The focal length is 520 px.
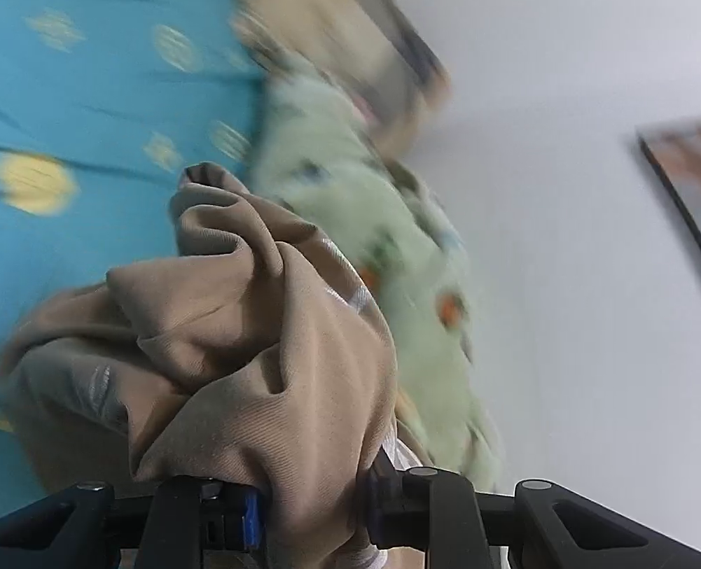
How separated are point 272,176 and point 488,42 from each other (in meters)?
0.930

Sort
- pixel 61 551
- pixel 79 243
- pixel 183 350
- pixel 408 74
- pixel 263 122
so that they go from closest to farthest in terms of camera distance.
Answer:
pixel 61 551 → pixel 183 350 → pixel 79 243 → pixel 263 122 → pixel 408 74

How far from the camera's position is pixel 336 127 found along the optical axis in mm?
827

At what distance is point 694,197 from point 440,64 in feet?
2.391

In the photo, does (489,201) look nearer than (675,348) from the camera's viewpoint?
No

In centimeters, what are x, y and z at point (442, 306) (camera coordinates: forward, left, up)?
(70.1, -12.6, -3.0)

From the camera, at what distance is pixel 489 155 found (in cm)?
135.6

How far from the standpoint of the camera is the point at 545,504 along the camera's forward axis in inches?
3.40

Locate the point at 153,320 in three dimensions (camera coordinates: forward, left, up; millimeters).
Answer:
(119, 47, -8)

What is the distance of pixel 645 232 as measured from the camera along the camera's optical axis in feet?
3.338

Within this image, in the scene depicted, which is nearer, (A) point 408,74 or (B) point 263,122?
(B) point 263,122

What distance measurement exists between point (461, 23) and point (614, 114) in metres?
0.490

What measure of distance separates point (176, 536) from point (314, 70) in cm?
98.4

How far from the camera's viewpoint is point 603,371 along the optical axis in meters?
0.880

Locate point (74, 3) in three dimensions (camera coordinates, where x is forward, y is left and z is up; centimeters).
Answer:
(45.4, 29.5, 31.9)

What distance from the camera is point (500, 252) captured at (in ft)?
3.741

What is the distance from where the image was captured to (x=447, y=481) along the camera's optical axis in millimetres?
102

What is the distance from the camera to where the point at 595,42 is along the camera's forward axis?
1.274 metres

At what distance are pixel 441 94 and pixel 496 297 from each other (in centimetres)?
59.3

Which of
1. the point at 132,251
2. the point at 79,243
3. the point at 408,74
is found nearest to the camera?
the point at 79,243

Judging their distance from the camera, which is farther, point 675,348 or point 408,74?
point 408,74

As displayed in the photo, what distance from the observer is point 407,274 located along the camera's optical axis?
699 mm

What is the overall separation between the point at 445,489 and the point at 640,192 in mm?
1218
